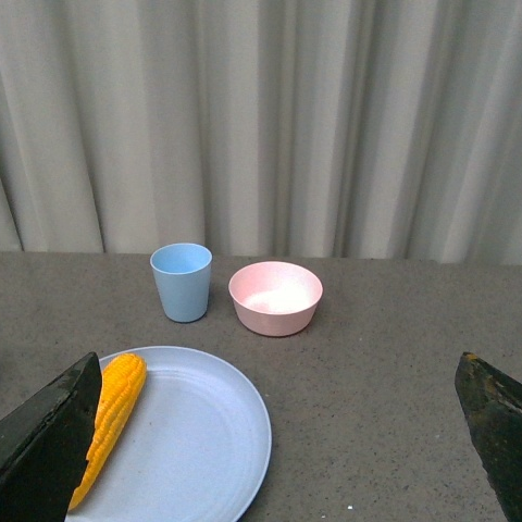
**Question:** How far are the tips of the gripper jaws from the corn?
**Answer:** 329mm in a straight line.

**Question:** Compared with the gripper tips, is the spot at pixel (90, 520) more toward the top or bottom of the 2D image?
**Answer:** The spot at pixel (90, 520) is closer to the bottom edge than the gripper tips.

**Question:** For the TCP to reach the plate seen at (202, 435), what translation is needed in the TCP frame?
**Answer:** Travel 39mm to the left, 275mm down and 199mm forward.

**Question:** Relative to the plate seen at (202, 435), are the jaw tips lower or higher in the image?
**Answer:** The jaw tips are higher in the image.

